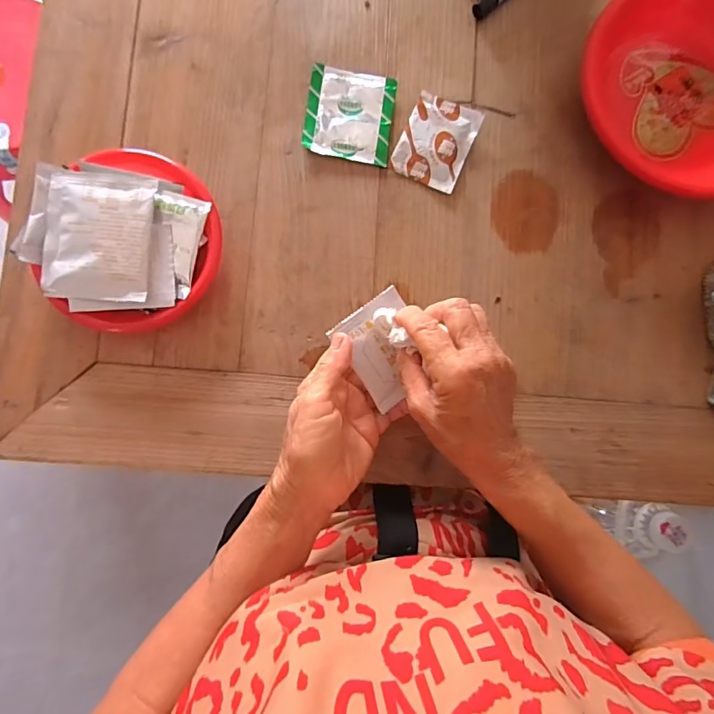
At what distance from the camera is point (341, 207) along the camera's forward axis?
403mm

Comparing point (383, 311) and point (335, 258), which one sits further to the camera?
point (335, 258)

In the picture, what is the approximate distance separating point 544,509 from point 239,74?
423mm

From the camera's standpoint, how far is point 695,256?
40.9cm

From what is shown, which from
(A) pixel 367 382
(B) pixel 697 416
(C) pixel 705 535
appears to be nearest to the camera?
(A) pixel 367 382

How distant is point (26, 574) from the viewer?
3.865 ft

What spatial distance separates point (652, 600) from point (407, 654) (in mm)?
176

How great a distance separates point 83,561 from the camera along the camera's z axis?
3.860 feet

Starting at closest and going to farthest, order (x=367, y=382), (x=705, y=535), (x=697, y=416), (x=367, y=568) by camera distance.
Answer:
1. (x=367, y=568)
2. (x=367, y=382)
3. (x=697, y=416)
4. (x=705, y=535)

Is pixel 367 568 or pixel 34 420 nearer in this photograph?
pixel 367 568

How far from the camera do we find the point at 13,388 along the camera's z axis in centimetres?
38.8

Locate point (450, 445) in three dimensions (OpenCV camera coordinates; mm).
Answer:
(62, 58, 308)

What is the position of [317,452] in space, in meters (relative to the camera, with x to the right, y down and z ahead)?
(-0.025, 0.061, 0.307)

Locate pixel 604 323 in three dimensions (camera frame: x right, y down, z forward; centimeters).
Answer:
(21.5, -3.0, 40.0)

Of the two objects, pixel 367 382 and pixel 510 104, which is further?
pixel 510 104

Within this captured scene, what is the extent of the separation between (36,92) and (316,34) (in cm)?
24.1

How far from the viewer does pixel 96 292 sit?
363 millimetres

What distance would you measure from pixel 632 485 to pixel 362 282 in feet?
0.93

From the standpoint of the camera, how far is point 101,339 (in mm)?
390

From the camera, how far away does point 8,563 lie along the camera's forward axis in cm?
118.0

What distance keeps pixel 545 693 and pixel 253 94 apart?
460 millimetres

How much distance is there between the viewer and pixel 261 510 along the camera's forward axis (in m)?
0.31

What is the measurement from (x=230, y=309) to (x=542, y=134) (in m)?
0.31
